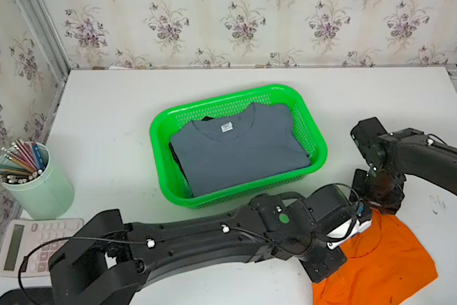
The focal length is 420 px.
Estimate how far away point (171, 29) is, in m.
1.185
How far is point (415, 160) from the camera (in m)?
0.659
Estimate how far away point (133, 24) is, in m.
1.164
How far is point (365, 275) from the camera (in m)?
0.836
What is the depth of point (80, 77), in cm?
124.6
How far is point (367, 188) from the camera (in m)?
0.857
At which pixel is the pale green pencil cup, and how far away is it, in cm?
(28, 170), 89.2 cm
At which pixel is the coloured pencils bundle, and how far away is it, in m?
(24, 161), 0.883 m
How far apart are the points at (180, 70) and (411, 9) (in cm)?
67.1
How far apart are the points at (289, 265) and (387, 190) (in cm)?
25.4
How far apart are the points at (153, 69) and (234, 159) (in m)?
0.424
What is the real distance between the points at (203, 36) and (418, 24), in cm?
60.4
